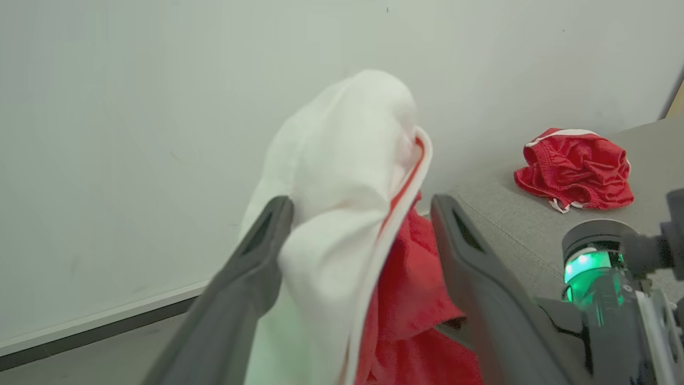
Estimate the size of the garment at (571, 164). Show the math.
Actual size ≈ 12.5 cm
Edge pixels: (568, 129), (575, 207)
Size in the image = √((575 - 568)² + (207 - 129)²) = 78 px
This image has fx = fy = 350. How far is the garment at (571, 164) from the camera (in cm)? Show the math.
Distance = focal length × actual size / size in the image = 350 × 12.5 / 78 = 56.1 cm
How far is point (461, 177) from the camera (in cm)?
100.3
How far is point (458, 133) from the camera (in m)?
0.919
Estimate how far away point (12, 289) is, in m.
0.579
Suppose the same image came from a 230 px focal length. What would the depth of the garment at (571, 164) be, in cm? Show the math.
Distance = focal length × actual size / size in the image = 230 × 12.5 / 78 = 36.9 cm
